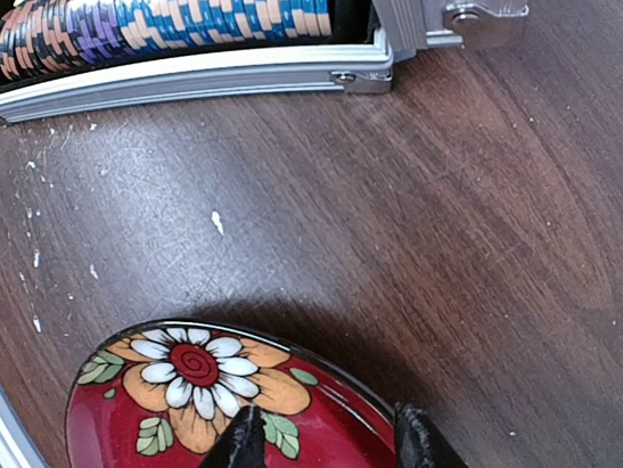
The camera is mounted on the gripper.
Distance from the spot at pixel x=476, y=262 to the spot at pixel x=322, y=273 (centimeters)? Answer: 5.2 centimetres
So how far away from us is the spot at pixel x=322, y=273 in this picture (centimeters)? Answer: 12.9 centimetres
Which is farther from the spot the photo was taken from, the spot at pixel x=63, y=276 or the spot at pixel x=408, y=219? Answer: the spot at pixel x=63, y=276
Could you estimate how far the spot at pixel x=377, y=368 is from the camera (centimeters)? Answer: 12.6 centimetres
